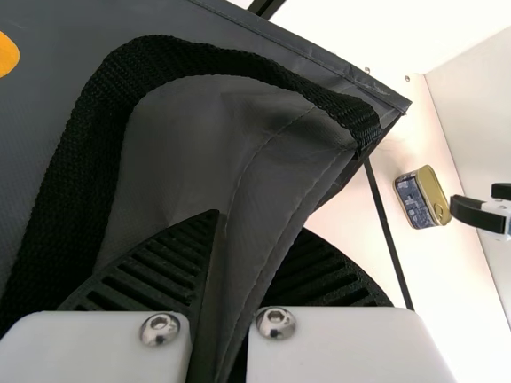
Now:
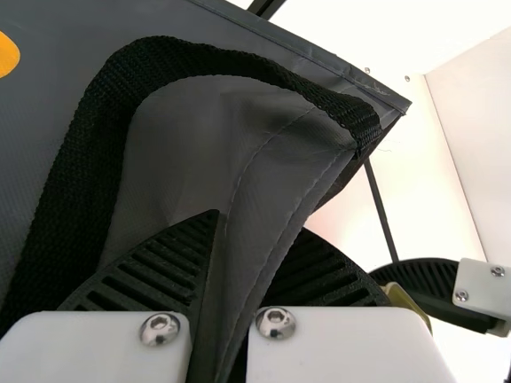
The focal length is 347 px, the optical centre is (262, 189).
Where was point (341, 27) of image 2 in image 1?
[341, 26]
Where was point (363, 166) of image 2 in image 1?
[363, 166]
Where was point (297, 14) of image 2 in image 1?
[298, 13]
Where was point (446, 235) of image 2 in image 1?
[446, 235]
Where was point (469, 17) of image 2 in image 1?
[469, 16]
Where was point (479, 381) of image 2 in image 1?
[480, 381]
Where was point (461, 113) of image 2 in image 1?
[461, 112]
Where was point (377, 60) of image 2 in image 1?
[377, 60]
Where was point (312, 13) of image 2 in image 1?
[312, 13]
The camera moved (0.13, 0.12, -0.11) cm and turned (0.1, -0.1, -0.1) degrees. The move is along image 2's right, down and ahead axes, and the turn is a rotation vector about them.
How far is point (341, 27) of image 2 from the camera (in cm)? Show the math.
In image 1: (341, 26)
Lens distortion: small
With the camera's turn undone = (341, 26) rotated by (-0.1, 0.1, 0.1) degrees = (342, 27)
Disparity in x = 342 - 341 = 1 px, too small to triangulate
Depth by eye ≈ 50.8 cm
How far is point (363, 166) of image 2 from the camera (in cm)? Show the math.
In image 1: (363, 166)
Lens distortion: small
With the camera's turn undone = (363, 166) rotated by (-0.1, 0.1, 0.1) degrees = (364, 167)
Disparity in x = 364 - 363 = 1 px, too small to triangulate
Depth by eye ≈ 53.7 cm
